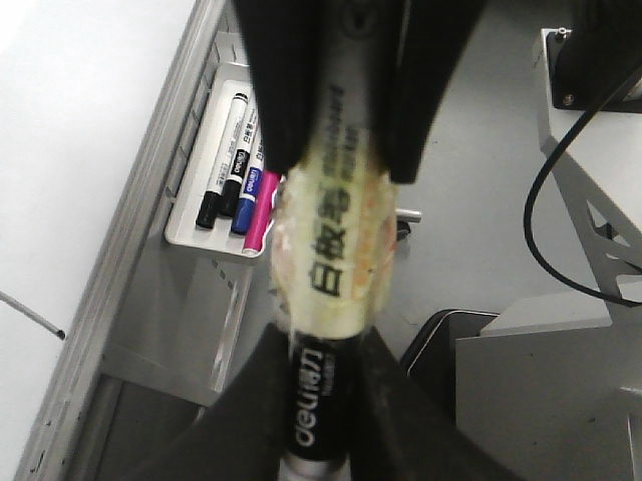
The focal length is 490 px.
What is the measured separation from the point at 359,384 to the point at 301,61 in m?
0.058

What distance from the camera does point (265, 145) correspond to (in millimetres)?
87

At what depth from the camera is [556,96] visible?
409 mm

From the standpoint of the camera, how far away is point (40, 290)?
23.1 centimetres

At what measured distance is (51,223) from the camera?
239mm

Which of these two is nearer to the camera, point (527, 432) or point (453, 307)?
point (527, 432)

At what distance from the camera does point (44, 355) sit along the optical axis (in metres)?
0.227

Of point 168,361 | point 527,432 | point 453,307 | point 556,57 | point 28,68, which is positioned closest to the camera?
point 28,68

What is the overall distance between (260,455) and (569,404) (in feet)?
1.967

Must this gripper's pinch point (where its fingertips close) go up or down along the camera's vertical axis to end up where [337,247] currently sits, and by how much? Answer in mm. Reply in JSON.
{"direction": "up", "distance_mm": 28}

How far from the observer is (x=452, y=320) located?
0.970 metres

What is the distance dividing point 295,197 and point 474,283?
3.624 ft

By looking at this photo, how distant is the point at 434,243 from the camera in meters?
1.175

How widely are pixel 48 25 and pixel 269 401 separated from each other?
252mm

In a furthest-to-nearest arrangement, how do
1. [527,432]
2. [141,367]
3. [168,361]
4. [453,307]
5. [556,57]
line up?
[453,307], [527,432], [168,361], [556,57], [141,367]

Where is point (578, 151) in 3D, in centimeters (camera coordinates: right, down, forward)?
(21.2, -5.7, 41.3)

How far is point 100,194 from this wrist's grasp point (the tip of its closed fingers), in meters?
0.189

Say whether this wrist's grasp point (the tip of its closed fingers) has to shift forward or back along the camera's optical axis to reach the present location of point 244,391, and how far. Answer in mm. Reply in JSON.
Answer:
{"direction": "back", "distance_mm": 34}

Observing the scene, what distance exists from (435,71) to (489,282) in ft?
3.701

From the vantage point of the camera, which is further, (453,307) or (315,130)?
(453,307)

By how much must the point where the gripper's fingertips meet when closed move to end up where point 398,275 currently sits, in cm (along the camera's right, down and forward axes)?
(17.8, 9.3, 102.3)

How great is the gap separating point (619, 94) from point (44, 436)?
456 mm

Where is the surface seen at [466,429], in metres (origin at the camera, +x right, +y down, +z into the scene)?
(0.224, 0.322, 0.769)

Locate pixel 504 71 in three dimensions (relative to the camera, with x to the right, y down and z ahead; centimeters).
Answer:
(51.1, -41.7, 139.6)

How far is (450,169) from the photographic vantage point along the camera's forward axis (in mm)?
1261

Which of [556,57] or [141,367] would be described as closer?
[141,367]

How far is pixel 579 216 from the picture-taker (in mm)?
455
